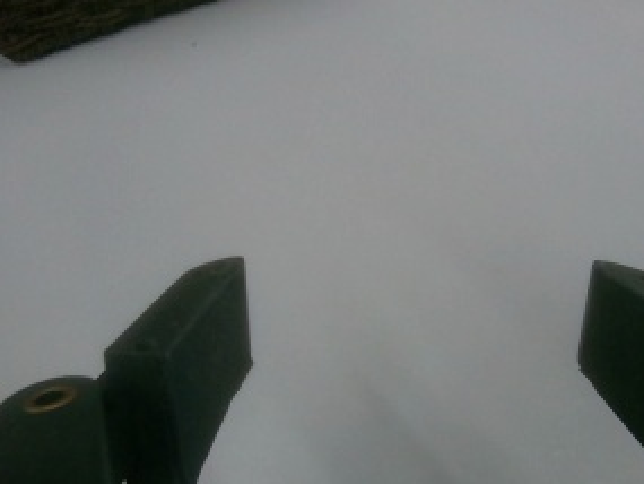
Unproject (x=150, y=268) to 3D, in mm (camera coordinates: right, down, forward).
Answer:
(-71, 11, 214)

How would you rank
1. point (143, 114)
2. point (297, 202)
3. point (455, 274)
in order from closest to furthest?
point (455, 274) < point (297, 202) < point (143, 114)

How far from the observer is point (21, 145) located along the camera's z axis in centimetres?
27.0

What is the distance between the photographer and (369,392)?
171 millimetres

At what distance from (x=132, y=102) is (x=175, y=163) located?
0.062 meters

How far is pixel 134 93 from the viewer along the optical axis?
0.965 feet

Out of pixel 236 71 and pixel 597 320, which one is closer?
pixel 597 320

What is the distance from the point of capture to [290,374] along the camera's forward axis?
17.8 centimetres

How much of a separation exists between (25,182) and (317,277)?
0.511ft

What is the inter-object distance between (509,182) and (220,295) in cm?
18.1

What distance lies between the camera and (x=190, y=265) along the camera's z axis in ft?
0.697

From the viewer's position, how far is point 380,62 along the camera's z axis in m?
0.299

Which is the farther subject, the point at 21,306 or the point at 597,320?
the point at 21,306

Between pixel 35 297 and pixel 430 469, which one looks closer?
pixel 430 469

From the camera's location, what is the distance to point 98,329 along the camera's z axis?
19.7 cm

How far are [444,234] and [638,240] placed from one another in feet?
0.277

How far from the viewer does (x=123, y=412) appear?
0.231 feet

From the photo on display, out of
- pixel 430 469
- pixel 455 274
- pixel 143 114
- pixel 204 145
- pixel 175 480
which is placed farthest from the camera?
pixel 143 114

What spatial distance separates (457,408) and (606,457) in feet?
0.163

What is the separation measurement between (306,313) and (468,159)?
0.378 ft

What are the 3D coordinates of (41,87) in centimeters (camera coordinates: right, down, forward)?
(-16.2, -9.0, 30.4)

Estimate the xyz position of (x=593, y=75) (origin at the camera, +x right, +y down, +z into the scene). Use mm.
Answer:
(160, -98, 277)

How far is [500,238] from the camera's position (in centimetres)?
20.8
